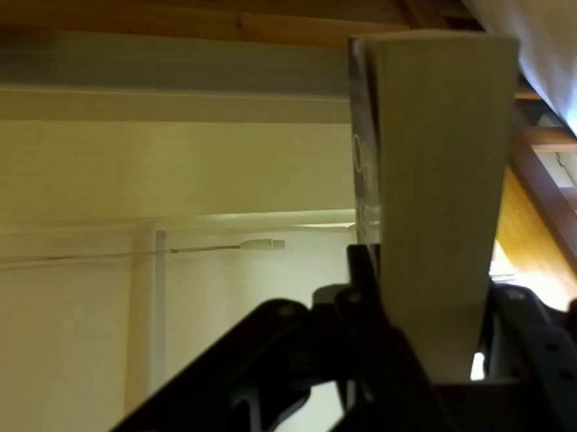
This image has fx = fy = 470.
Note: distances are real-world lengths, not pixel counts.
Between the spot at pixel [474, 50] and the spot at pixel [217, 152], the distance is 49.4 centimetres.
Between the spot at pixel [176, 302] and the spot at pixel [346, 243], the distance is 18.8 centimetres.
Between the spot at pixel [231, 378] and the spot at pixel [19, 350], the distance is 36.1 centimetres.
